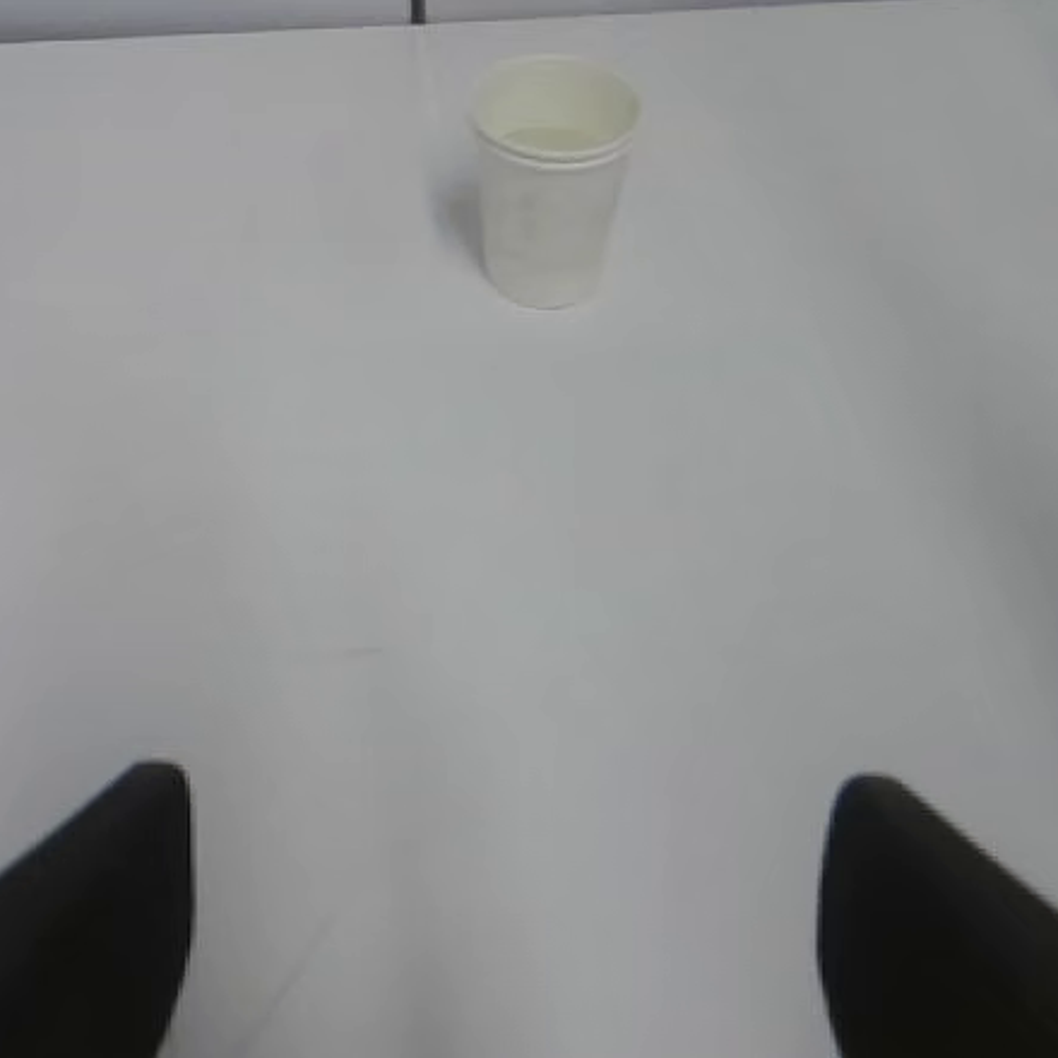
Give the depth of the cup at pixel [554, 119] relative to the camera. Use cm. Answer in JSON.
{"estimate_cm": 51.0}
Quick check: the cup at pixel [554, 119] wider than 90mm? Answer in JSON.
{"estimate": false}
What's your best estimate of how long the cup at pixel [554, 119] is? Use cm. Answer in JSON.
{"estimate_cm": 10.1}
